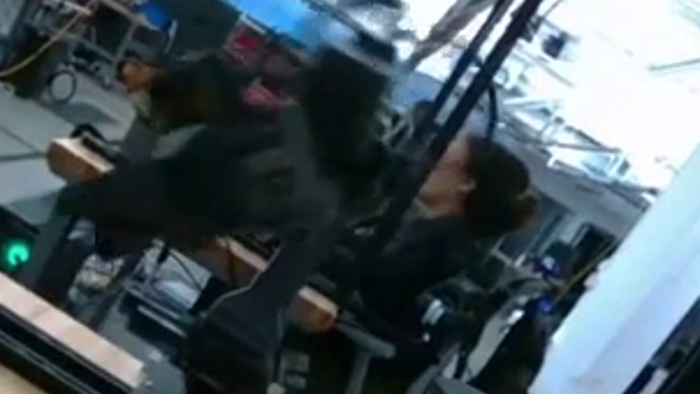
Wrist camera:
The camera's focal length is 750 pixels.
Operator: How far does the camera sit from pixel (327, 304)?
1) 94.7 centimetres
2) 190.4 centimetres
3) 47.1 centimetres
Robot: 2)
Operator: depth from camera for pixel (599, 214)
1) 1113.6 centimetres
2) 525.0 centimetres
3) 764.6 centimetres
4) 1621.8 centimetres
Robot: 2)
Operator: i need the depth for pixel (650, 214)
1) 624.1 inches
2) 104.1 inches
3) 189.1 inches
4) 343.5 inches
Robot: 3)
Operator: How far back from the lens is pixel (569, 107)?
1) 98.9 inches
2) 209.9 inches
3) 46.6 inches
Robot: 2)
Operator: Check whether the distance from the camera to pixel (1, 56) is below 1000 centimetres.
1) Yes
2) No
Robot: 1)
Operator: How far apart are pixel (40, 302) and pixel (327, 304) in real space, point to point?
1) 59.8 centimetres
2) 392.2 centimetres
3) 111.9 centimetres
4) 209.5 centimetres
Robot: 3)
